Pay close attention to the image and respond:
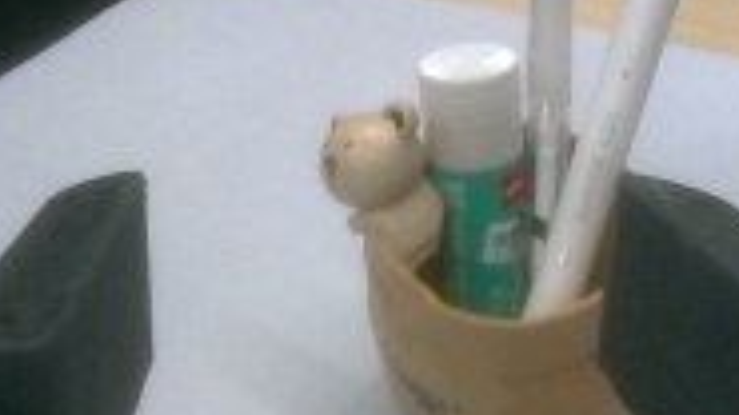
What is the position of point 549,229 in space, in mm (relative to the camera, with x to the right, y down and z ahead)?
(46, 6, 231)

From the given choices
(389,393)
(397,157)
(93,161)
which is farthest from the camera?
(93,161)

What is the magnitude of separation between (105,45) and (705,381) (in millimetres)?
479

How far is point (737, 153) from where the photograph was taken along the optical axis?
1.117 ft

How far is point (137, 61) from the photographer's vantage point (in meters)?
0.487

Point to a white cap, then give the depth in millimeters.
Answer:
[469, 101], 216 millimeters

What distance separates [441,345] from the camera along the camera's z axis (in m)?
0.213

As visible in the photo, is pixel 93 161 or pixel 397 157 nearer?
pixel 397 157

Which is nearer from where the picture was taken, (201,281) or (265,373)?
(265,373)

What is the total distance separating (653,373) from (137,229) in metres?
0.055

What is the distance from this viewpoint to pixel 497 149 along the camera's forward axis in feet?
0.734

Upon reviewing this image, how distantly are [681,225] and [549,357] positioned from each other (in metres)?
0.120

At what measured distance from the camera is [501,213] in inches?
9.17

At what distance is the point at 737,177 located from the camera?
13.02 inches

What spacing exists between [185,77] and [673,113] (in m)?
0.246

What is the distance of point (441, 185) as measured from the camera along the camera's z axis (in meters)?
0.231

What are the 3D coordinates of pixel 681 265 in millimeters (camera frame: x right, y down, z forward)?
(30, 6, 87)

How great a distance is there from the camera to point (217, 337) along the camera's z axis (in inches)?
12.38
